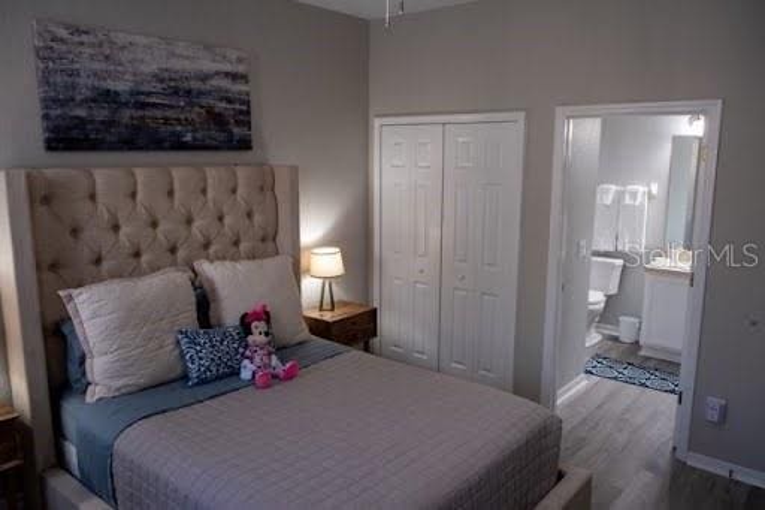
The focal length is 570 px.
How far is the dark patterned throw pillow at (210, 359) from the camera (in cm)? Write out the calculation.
Endpoints: (177, 343), (244, 343)
Physical span ≈ 29.8 cm
Apparent span = 244 − 177 = 67 px
Distance = focal length × physical span ÷ apparent span = 570 × 29.8 ÷ 67 = 253.5 cm
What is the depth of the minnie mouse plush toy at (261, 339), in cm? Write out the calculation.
Endpoints: (262, 304), (262, 388)
Physical span ≈ 38.5 cm
Apparent span = 388 − 304 = 84 px
Distance = focal length × physical span ÷ apparent span = 570 × 38.5 ÷ 84 = 261.2 cm
